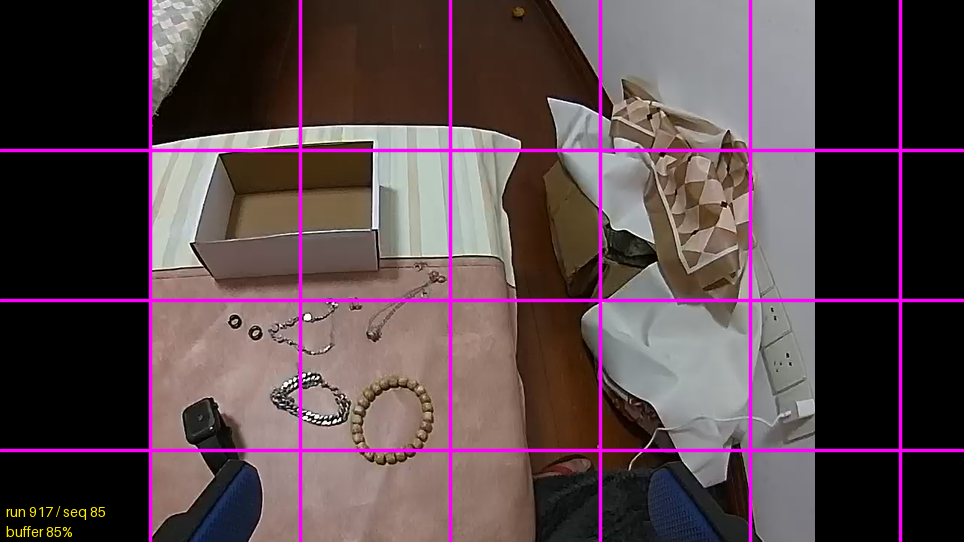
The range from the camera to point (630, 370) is seven hundred seventy-three millimetres.
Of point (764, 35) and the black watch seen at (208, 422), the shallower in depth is the black watch seen at (208, 422).
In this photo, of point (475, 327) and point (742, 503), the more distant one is point (742, 503).
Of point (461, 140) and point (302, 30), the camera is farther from point (302, 30).
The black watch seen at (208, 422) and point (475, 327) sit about two hundred fifty-nine millimetres from each other.
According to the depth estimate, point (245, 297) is four hundred twenty-four millimetres from the camera.
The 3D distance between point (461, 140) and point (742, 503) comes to eight hundred forty-seven millimetres.
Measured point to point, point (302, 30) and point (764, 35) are one thousand four hundred fifty-four millimetres apart.
